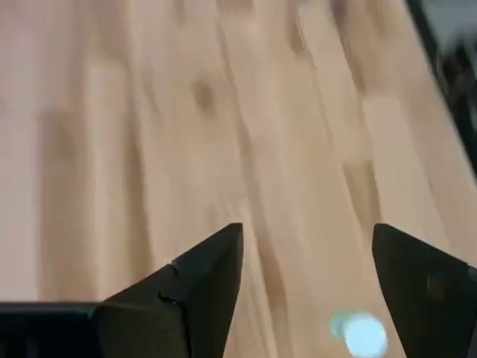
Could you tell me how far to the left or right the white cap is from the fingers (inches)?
2 in right
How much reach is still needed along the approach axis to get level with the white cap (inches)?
roughly 5 in
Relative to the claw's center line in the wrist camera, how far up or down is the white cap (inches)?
6 in down
